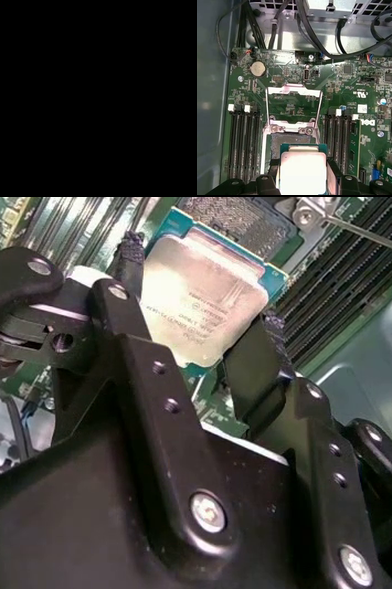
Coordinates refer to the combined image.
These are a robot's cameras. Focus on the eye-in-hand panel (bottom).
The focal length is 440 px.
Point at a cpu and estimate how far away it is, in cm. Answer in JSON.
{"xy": [202, 301], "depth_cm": 14.3}
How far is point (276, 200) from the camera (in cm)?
19.0
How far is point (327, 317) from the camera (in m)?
0.219
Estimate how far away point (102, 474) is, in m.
0.066
